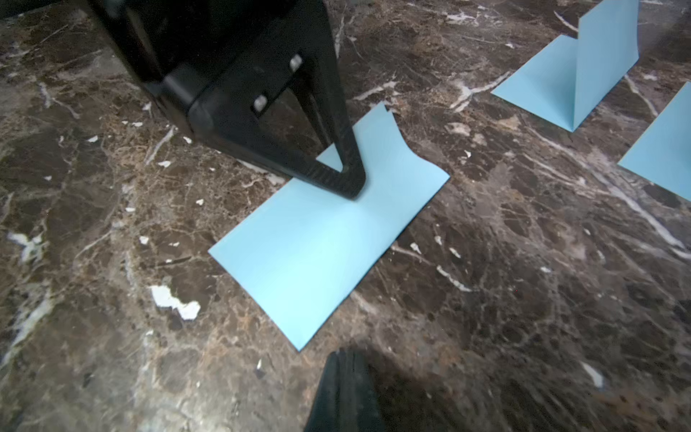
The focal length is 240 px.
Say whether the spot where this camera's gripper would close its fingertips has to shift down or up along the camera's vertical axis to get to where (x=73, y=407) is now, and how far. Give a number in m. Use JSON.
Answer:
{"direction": "down", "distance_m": 0.019}

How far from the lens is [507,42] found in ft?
0.72

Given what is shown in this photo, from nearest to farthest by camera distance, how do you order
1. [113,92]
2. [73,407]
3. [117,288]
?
[73,407] < [117,288] < [113,92]

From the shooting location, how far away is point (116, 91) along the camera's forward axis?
0.680 feet

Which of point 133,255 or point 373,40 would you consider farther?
point 373,40

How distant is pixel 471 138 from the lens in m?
0.16

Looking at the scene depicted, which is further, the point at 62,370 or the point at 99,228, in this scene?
the point at 99,228

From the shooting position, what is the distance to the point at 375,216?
0.441ft

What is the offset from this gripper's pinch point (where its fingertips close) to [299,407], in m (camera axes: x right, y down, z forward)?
(-0.017, 0.017, -0.001)

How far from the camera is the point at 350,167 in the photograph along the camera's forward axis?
121 millimetres

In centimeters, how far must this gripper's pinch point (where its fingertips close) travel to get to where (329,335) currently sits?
1.4

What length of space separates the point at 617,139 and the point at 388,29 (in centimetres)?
20.2

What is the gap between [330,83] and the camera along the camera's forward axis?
0.338ft

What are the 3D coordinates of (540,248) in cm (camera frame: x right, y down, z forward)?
(10.1, 1.2, 12.3)

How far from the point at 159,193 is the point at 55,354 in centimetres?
8.5

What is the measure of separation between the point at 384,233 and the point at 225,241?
8.6 centimetres

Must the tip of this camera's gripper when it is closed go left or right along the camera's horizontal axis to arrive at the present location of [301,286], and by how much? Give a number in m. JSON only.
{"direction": "left", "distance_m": 0.020}

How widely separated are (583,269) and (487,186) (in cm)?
5.7

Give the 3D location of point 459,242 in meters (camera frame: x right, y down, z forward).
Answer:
(0.061, 0.010, 0.126)

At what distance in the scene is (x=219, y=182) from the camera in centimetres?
15.2

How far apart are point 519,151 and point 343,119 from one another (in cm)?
12.1

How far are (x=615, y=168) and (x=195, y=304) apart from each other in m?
0.24

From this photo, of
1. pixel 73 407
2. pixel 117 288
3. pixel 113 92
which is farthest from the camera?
pixel 113 92

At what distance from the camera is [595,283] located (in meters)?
0.11

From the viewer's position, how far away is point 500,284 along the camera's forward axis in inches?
4.51

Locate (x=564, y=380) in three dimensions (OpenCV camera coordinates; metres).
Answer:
(0.088, 0.058, 0.095)

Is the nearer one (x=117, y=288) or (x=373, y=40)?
(x=117, y=288)
